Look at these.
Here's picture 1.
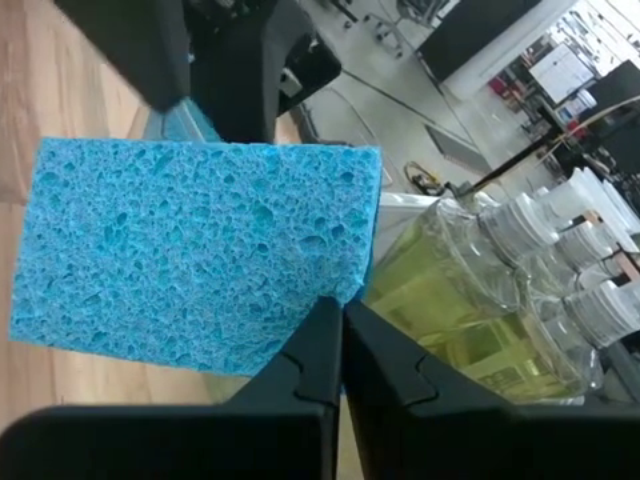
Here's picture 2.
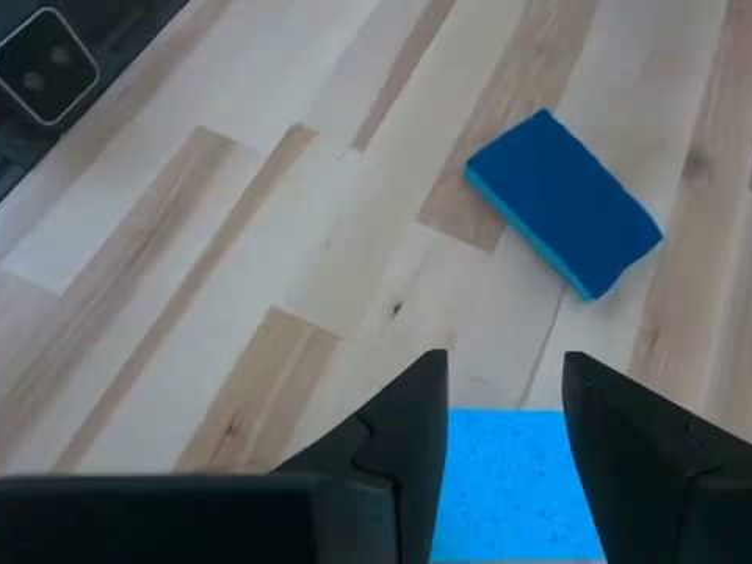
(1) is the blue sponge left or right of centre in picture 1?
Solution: Left
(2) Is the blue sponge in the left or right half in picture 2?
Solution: Right
